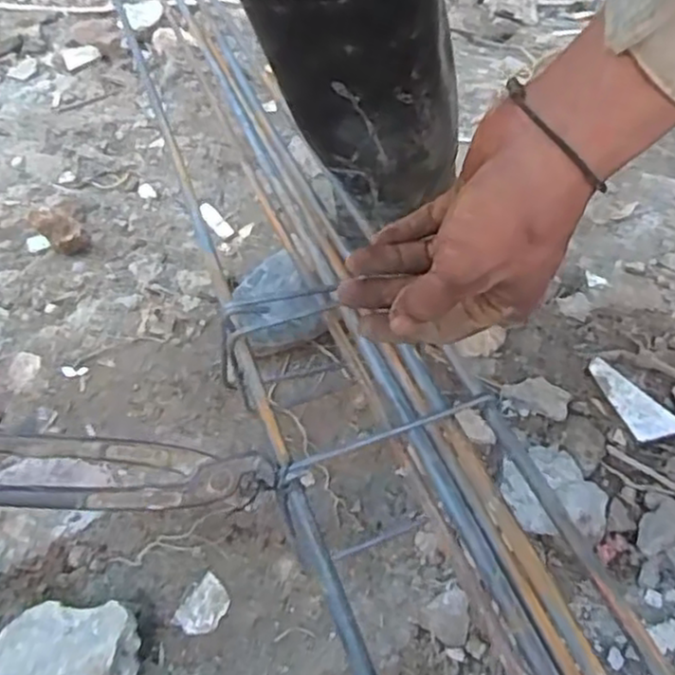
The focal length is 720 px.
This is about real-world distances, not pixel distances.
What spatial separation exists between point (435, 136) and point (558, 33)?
2.262ft

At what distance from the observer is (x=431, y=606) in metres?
0.556

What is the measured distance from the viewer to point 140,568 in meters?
0.582

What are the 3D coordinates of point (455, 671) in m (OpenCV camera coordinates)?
(0.086, 0.242, 0.532)

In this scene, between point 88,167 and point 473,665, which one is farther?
point 88,167

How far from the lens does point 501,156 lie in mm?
311

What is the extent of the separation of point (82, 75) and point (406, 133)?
678mm

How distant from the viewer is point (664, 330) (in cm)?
69.4

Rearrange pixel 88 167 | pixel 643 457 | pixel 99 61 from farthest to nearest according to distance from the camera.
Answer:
pixel 99 61
pixel 88 167
pixel 643 457

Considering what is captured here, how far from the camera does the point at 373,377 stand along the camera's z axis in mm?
463

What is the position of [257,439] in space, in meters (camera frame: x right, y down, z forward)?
(-0.068, 0.087, 0.627)

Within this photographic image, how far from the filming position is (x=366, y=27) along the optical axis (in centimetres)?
46.6

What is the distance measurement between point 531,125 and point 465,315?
0.107 m

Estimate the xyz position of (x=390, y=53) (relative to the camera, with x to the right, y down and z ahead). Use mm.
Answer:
(36, -194, 485)

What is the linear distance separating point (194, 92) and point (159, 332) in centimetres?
43.2

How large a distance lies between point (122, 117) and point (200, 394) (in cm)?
49.4

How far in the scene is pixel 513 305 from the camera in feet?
1.145

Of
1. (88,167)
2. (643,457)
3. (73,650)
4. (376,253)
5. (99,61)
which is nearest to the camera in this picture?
(376,253)

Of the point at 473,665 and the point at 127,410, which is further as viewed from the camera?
the point at 127,410

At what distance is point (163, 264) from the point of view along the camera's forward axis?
0.789 meters

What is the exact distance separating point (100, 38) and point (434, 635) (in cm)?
97.0

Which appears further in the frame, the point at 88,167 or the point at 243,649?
the point at 88,167

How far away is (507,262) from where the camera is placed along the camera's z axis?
31.8cm
